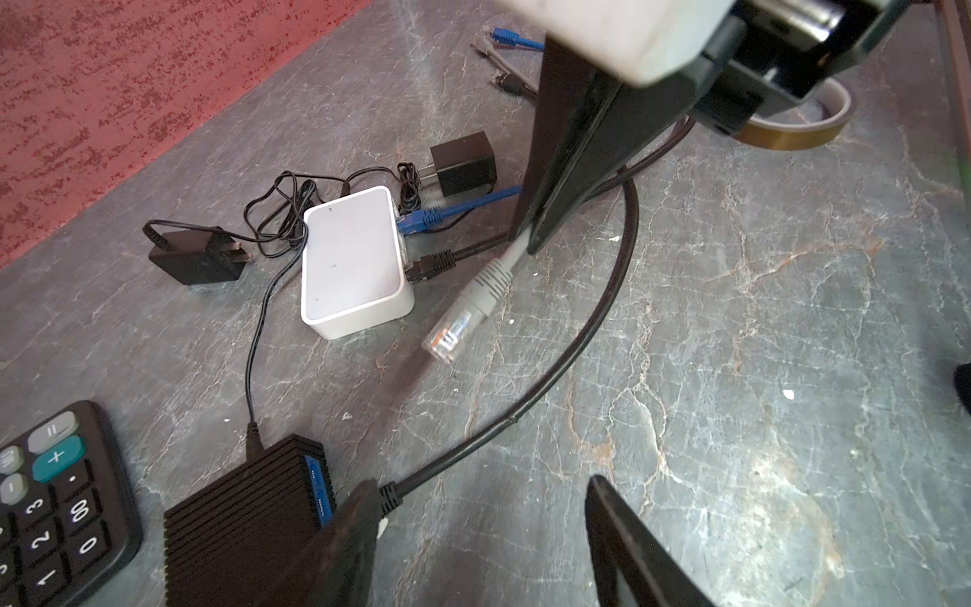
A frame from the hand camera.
sideways move to the white box at pixel (355, 289): Left: 0.08 meters
sideways move to the calculator at pixel (96, 519): Left: 0.20 meters
sideways move to the plug at pixel (197, 256): Left: 0.21 meters
the calculator at pixel (96, 519) ahead of fingertips along the tool axis: 0.05 meters
TCP to the white box at pixel (355, 289) along tool axis: 0.14 meters
tool-frame up/down offset to the calculator at pixel (96, 519): Down: 0.09 meters
